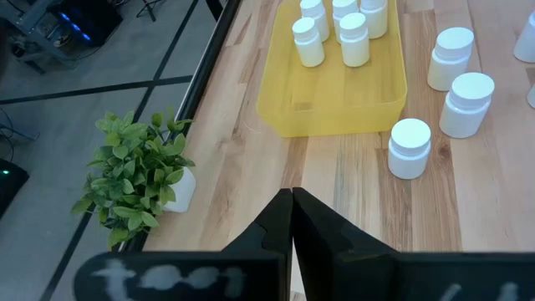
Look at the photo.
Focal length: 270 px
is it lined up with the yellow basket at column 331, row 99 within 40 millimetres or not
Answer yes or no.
No.
